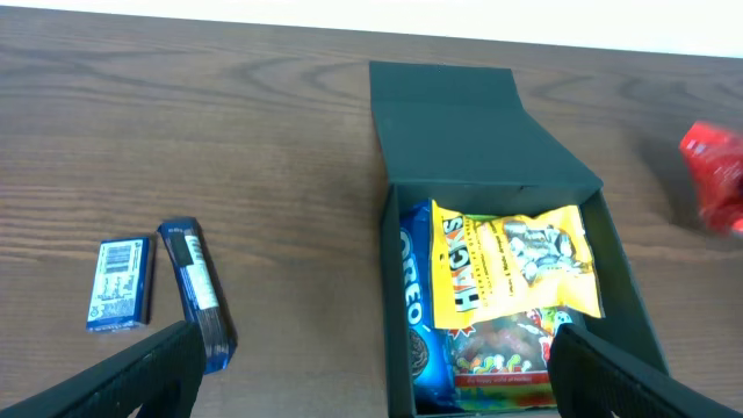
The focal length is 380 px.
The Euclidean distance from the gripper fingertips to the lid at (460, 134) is 35cm.
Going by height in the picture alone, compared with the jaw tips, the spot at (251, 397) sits lower.
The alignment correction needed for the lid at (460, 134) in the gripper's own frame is 9cm right and 4cm down.
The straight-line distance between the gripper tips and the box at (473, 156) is 31cm.
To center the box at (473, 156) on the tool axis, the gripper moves 10cm right and 4cm down.
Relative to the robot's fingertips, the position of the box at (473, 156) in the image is higher.
